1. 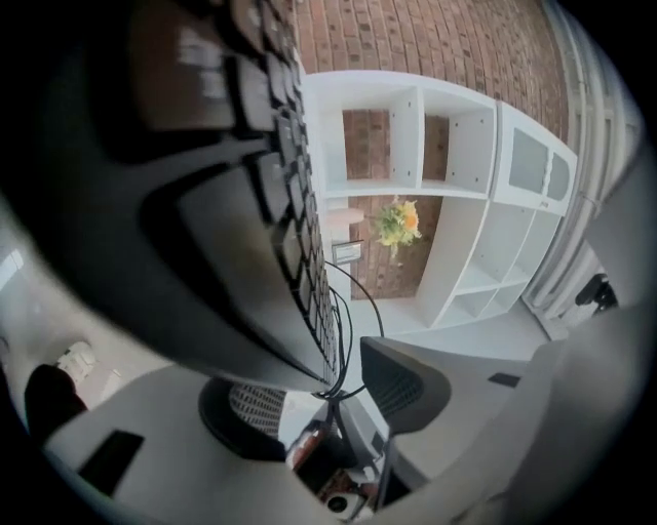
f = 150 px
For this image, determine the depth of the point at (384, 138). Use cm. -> Roughly 49.1 centimetres
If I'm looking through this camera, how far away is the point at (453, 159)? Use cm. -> Roughly 40.4 centimetres
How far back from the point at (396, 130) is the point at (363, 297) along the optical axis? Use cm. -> Roughly 66.5 centimetres
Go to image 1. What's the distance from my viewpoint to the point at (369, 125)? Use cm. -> Roughly 46.7 centimetres
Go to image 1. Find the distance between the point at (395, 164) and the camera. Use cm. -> Roughly 42.5 centimetres
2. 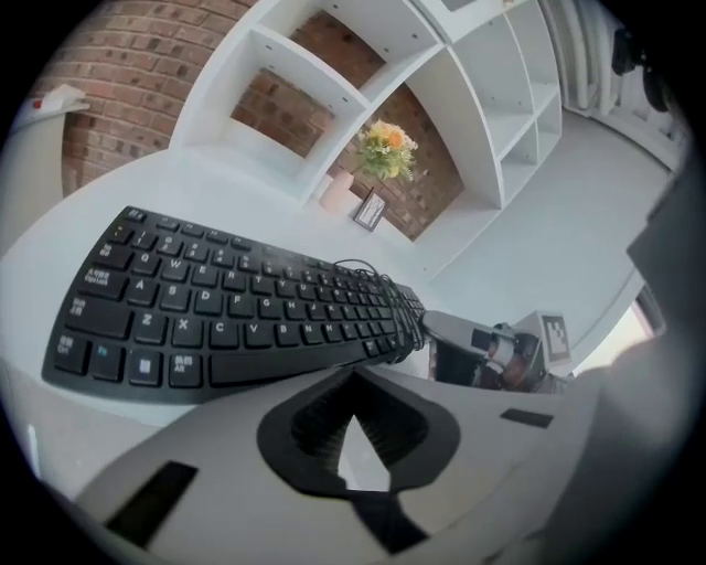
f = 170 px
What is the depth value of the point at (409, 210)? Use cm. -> Roughly 81.3 centimetres
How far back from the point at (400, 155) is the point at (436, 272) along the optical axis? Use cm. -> Roughly 43.1 centimetres
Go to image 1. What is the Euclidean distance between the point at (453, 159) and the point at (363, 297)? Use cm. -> Roughly 89.6 centimetres
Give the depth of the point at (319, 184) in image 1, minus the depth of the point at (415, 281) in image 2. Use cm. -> -25.4 centimetres
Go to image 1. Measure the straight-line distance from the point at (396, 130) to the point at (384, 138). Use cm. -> Roughly 16.1 centimetres
